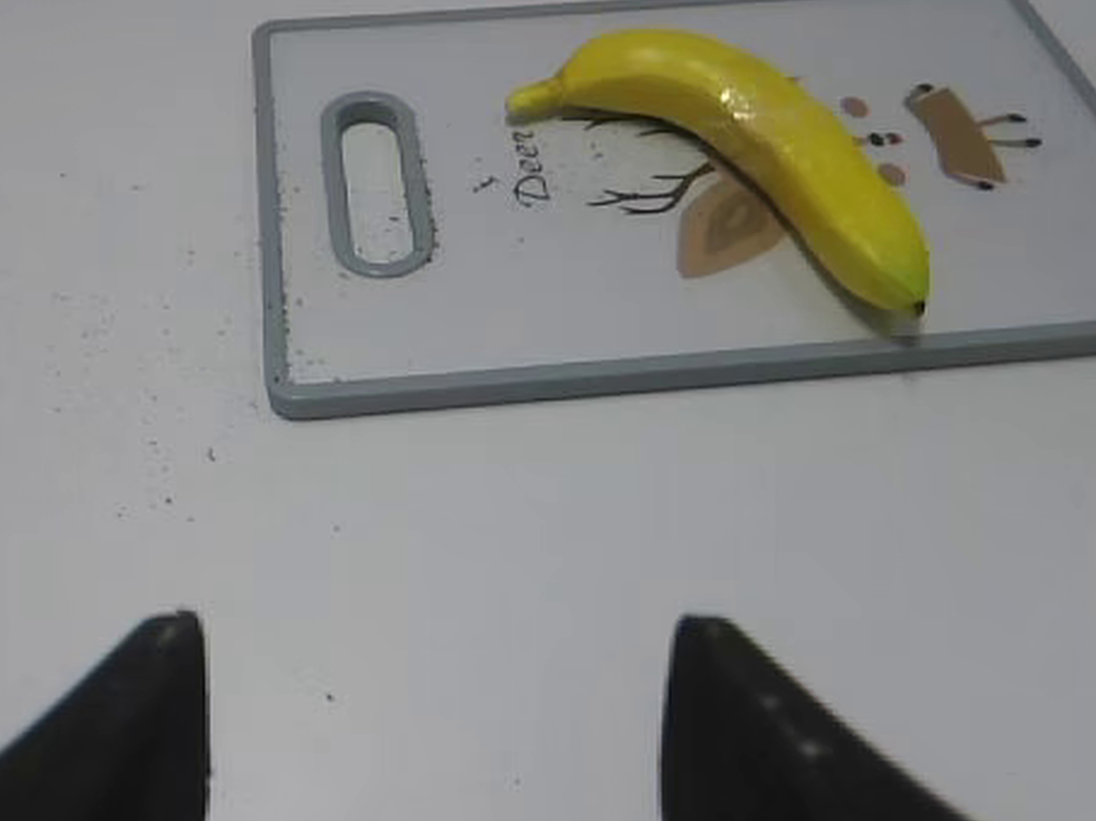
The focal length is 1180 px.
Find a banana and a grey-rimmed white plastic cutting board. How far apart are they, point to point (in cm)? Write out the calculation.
Banana: at (759, 121), depth ~ 46.3 cm
Grey-rimmed white plastic cutting board: at (556, 286), depth ~ 45.6 cm
Offset across the image ~ 10.2 cm
Depth offset = 46.3 - 45.6 = 0.7 cm
Distance = sqrt(offset across the image**2 + depth offset**2) = sqrt(10.2**2 + 0.7**2) = 10.2 cm
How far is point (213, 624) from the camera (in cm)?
37.5
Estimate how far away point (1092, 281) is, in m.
0.448
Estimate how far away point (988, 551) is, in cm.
38.0
